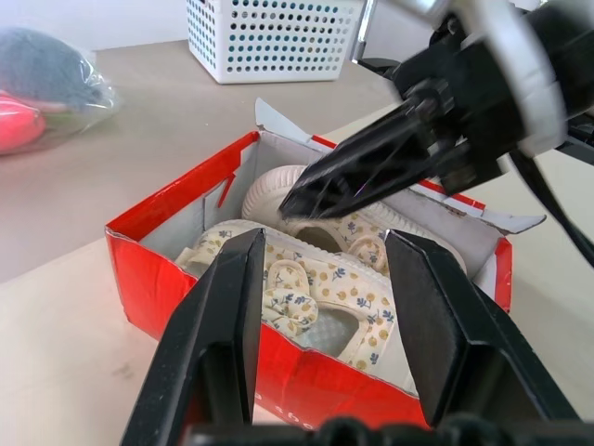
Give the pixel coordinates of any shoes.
(325, 298)
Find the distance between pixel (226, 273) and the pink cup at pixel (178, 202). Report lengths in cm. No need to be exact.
I can't see the pink cup here.
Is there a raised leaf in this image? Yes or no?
no
